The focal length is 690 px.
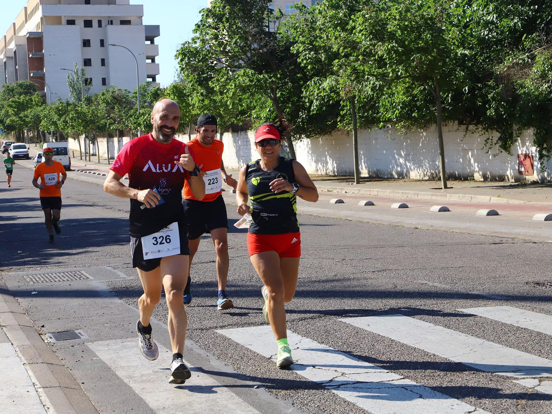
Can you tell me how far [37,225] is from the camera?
1650cm

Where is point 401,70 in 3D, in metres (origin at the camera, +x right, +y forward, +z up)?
(3.77, 20.65, 4.10)

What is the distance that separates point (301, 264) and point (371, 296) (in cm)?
236

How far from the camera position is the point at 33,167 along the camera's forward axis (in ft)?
181

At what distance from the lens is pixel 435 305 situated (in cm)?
697

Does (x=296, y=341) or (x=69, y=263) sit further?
(x=69, y=263)

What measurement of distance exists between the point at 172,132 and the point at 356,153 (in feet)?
73.0

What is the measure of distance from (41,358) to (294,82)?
994 inches

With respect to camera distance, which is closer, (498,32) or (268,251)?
(268,251)

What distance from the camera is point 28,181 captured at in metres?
37.4

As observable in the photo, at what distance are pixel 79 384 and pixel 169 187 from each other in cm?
154

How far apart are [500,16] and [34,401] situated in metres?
20.5

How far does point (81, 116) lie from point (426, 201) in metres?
50.9

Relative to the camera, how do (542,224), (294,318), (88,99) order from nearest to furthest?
(294,318) → (542,224) → (88,99)

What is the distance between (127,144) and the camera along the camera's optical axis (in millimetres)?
5009

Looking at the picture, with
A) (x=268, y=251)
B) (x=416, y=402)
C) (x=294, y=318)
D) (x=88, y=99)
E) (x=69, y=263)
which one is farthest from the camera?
(x=88, y=99)

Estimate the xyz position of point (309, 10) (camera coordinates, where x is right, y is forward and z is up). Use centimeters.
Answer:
(132, 2752, 786)

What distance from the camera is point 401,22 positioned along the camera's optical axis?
20256 mm

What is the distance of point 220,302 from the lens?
7133mm

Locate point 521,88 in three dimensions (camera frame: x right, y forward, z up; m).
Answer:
(7.34, 20.68, 3.55)

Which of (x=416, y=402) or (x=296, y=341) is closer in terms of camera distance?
(x=416, y=402)

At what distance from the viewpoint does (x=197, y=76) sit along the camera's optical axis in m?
29.5

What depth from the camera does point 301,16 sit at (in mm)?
27861
